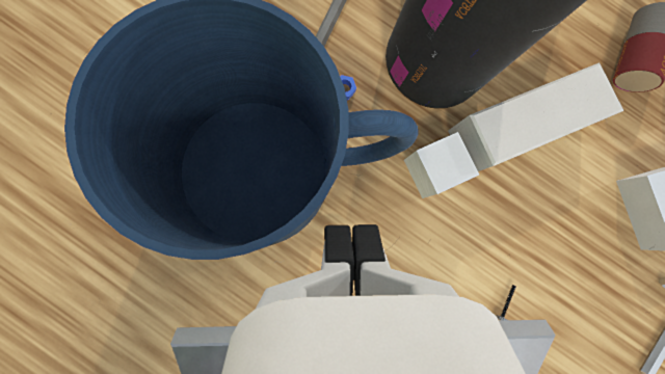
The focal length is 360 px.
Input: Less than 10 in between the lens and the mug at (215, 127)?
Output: Yep
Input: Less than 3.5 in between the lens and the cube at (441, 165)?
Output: Nope
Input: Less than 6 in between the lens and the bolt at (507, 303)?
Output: Nope
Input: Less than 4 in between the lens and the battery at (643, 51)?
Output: Nope
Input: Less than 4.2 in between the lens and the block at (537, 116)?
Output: Nope
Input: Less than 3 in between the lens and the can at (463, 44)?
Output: Nope
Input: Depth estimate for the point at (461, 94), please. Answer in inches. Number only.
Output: 8.2
